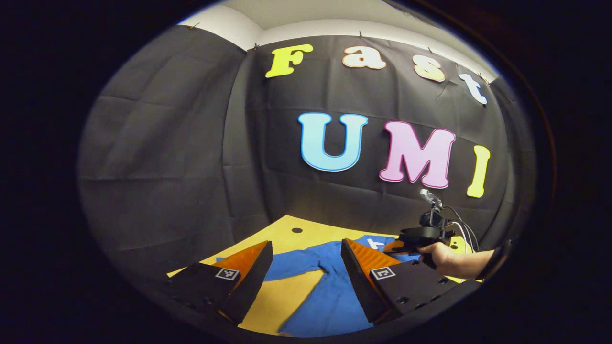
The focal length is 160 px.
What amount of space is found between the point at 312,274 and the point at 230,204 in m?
0.661

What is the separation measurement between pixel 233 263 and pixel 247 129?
0.863 m

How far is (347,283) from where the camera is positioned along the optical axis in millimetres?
326

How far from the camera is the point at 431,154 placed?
0.502 meters

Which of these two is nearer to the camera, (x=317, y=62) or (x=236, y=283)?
(x=236, y=283)

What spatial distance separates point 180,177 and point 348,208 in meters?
0.842

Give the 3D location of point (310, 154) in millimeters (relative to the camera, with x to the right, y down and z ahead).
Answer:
(23, -114, 719)

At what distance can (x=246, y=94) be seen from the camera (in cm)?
77.3

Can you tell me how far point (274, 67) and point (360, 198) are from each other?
0.998m

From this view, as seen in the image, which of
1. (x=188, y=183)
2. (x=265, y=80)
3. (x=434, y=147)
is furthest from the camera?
(x=265, y=80)

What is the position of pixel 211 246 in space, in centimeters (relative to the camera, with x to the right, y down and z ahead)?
(-55.5, 48.0, 68.2)

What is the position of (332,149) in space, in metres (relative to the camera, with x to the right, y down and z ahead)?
(0.124, -0.133, 0.676)

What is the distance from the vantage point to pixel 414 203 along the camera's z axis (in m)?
0.566

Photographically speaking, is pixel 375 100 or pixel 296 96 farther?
pixel 296 96

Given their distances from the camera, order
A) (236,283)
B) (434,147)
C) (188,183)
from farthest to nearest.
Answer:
(188,183)
(434,147)
(236,283)

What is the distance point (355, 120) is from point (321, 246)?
2.061ft

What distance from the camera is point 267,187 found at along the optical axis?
2.837 feet

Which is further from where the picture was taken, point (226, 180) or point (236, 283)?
point (226, 180)

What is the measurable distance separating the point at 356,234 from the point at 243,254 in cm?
69.7

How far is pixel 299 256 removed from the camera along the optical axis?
1.543 feet

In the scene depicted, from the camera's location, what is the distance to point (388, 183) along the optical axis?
1.992ft

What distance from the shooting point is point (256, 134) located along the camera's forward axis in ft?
2.702

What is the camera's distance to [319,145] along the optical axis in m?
0.698
